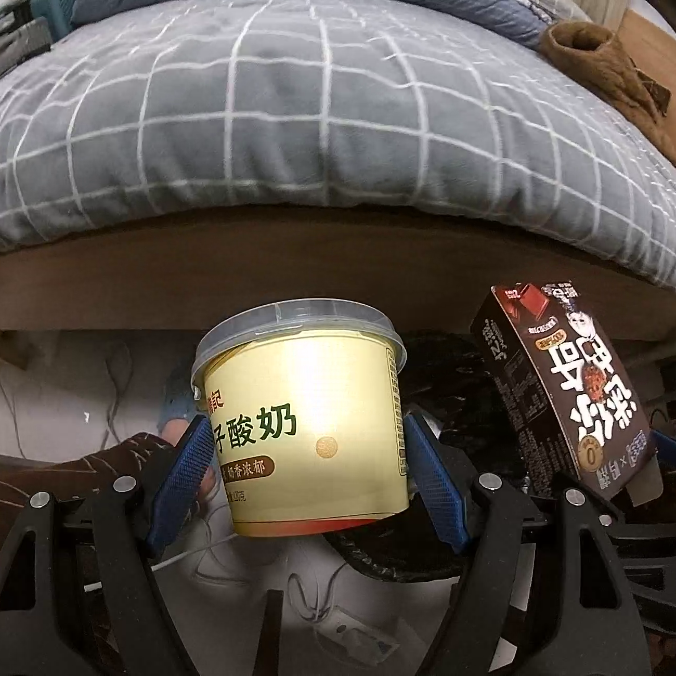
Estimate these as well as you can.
Operator: Out of the pale yellow yogurt cup @ (309,421) and the grey checked quilt @ (288,120), which is closer in? Tell me briefly.
Robot: The pale yellow yogurt cup is in front.
Operator: Can you estimate how wide the pale yellow yogurt cup @ (309,421) actually is? Round it. Tell me briefly.
Robot: Roughly 6 cm.
